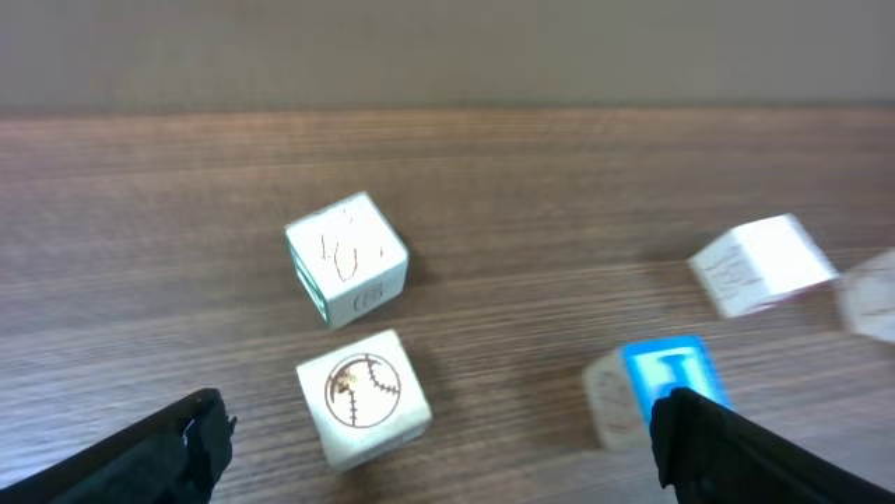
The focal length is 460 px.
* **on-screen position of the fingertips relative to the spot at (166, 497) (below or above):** above
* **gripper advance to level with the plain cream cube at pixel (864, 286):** 10cm
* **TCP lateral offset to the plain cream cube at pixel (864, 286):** right 18cm
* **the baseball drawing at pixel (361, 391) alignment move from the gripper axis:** left 2cm, down 2cm
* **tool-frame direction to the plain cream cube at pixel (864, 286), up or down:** down
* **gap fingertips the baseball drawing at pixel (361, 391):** 4cm
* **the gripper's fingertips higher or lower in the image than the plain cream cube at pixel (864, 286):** lower
